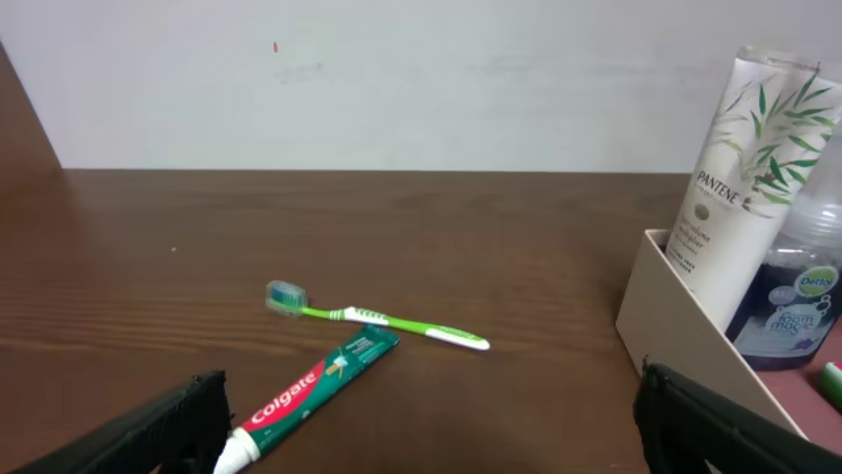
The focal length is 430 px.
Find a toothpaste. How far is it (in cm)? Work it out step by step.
Pixel: (296, 402)
Edge pixels: (290, 386), (311, 411)
Size in pixels = √((311 − 290)² + (411 − 386)²) = 33 px
True size ≈ 2.1 cm
Depth = focal length × true size / size in pixels = 430 × 2.1 / 33 = 27.4 cm
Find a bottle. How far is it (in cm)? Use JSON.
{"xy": [787, 314], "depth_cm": 27.7}
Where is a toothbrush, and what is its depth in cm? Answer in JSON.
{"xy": [284, 295], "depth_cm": 35.7}
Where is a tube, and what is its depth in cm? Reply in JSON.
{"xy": [779, 111], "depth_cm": 20.8}
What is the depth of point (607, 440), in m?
0.265
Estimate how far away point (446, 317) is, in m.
0.360
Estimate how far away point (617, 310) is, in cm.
36.7
